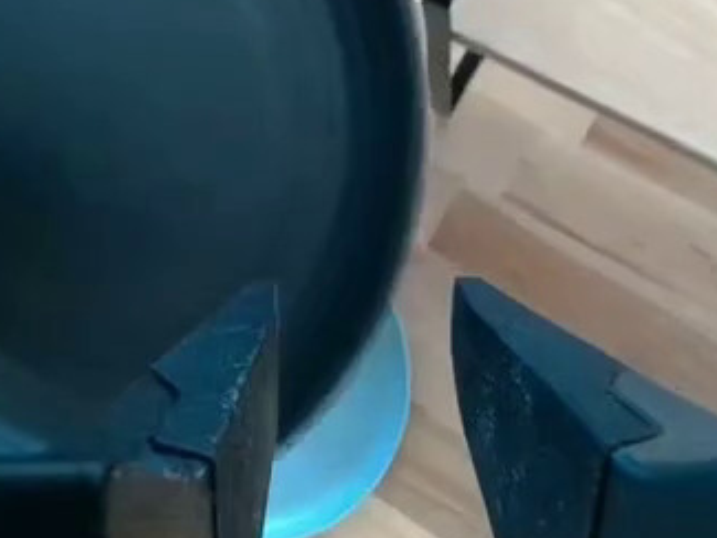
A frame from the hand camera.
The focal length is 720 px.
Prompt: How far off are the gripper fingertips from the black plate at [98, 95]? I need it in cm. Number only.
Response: 13.8

